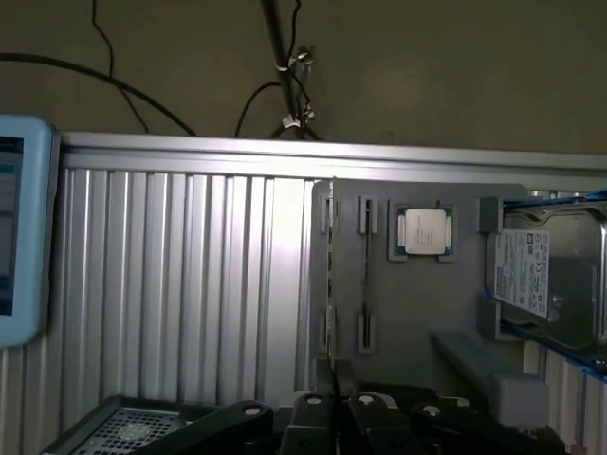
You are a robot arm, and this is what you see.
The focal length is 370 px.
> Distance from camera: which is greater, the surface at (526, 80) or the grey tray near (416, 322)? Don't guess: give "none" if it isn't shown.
The surface at (526, 80) is the more distant one.
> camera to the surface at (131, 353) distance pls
The camera is 373 mm from the surface at (131, 353).
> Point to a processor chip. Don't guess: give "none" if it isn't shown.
(424, 229)
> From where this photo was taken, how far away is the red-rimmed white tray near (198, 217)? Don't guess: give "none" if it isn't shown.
none
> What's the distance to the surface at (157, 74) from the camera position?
The depth is 1193 mm.
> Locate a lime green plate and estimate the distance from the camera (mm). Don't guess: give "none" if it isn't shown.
none
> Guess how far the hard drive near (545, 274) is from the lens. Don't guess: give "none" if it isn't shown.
Maybe 258 mm.
